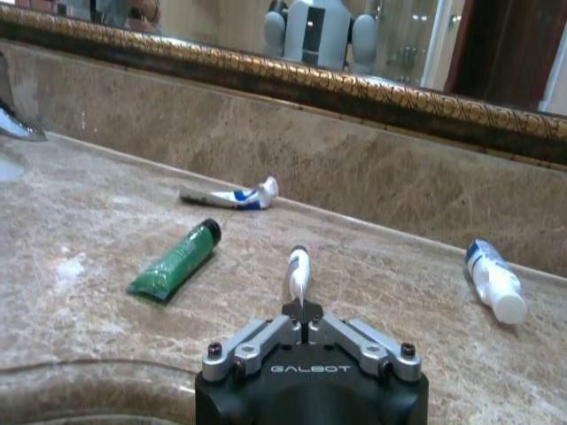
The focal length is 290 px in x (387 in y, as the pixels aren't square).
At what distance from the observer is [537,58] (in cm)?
100.3

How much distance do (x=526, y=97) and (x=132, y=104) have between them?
4.169 ft

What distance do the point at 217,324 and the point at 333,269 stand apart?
0.158 m

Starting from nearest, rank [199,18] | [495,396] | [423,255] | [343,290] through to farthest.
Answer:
[495,396] < [343,290] < [423,255] < [199,18]

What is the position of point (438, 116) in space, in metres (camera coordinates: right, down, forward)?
(0.242, -0.120, 0.450)

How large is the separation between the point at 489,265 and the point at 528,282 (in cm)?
15.4

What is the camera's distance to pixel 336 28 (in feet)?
4.079

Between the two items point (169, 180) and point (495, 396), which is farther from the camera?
point (169, 180)

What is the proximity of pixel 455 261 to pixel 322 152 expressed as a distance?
24.4cm

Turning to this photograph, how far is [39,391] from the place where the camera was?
15.4cm

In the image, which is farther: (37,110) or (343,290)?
(37,110)

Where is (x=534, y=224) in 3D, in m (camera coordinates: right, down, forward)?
(0.396, 0.008, 0.453)

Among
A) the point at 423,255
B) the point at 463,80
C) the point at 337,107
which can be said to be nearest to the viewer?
the point at 423,255

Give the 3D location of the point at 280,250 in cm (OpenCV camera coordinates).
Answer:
(-0.6, 2.9, 34.9)

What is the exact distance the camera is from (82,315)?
0.197m

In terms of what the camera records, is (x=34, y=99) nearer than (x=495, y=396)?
No

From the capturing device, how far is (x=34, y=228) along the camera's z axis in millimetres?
279

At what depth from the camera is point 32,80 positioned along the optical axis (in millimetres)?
603

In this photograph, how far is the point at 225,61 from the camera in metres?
0.500

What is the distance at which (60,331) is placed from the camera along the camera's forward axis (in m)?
0.182

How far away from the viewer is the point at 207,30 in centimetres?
276.2

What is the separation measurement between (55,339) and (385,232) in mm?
442

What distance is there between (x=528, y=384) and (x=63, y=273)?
0.377 metres
